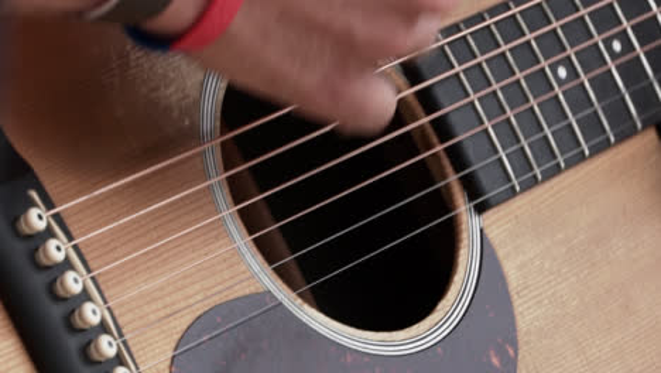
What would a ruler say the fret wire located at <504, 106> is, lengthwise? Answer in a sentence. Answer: That's around 2.1 inches.
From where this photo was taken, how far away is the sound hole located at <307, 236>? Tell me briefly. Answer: 16.5 inches, roughly.
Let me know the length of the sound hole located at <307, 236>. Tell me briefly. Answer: 3.6 inches, roughly.
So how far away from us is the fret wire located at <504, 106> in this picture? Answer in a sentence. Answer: I'd estimate 15.5 inches.
